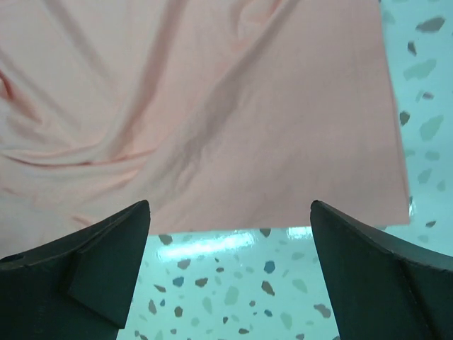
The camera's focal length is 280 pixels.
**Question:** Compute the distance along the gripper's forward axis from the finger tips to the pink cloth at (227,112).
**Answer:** roughly 0.163 m

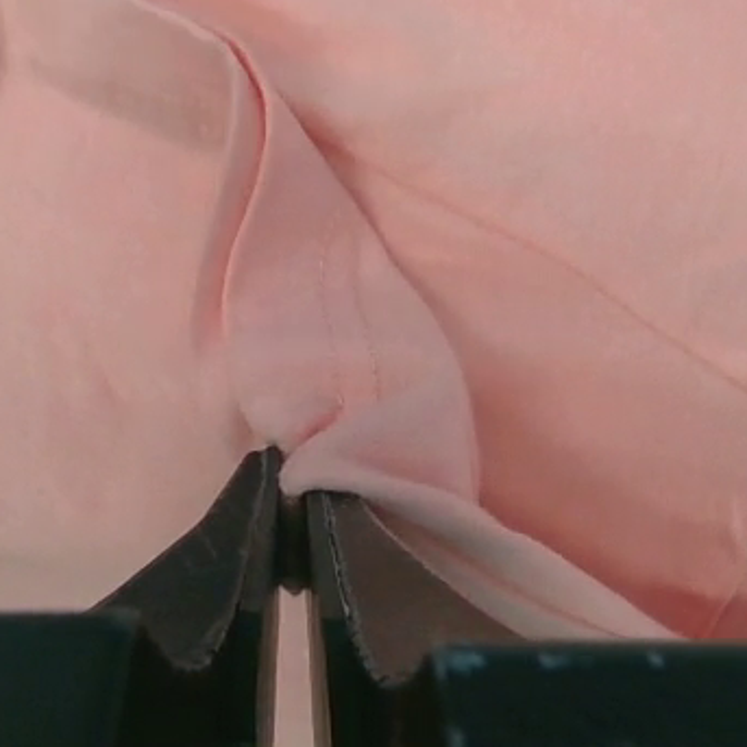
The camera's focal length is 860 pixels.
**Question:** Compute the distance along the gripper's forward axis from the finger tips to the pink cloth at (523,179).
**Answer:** roughly 0.049 m

